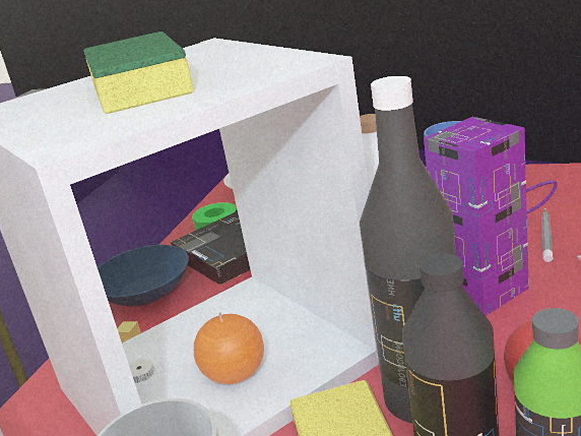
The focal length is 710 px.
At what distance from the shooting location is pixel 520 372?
503mm

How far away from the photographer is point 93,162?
1.583 ft

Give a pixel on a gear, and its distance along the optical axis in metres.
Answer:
(141, 370), 0.729 metres

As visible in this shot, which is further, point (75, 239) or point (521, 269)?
point (521, 269)

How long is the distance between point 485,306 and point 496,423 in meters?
0.222

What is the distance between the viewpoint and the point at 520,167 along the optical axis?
0.719 m

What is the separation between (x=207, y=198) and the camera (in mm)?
1171

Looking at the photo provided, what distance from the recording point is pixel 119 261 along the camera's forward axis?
37.60 inches

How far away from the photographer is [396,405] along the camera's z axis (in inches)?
24.97

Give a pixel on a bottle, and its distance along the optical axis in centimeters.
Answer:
(399, 233), 54.9 centimeters

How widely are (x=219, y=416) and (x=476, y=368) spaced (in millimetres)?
262

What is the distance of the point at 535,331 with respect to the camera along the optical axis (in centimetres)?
48.5

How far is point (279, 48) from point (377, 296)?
24.9 cm

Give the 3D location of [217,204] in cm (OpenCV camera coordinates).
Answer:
(-11.2, -2.0, 109.4)

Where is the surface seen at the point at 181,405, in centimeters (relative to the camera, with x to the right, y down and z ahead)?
(-8.2, 14.1, 53.8)

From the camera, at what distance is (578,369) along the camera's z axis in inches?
18.95

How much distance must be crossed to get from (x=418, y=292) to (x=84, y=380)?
0.980 ft
